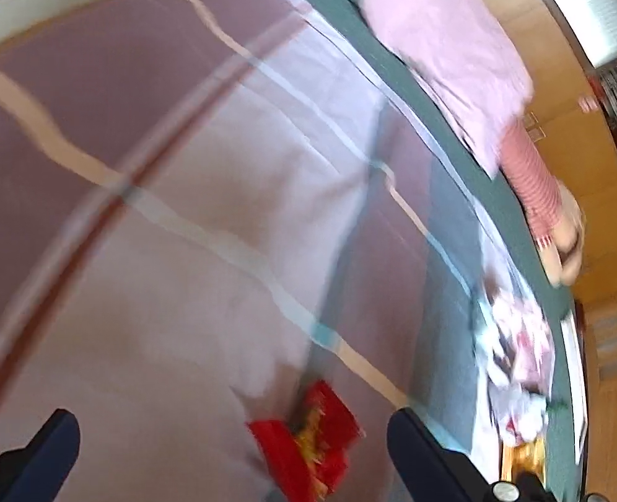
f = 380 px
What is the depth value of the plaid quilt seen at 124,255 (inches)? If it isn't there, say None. Somewhere near 6.6 in.
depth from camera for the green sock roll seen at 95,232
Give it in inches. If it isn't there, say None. None
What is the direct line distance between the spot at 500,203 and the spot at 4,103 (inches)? Somewhere around 35.7 in.
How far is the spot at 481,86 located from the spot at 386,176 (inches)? Looks like 20.9 in.
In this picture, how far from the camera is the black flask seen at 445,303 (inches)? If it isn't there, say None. None
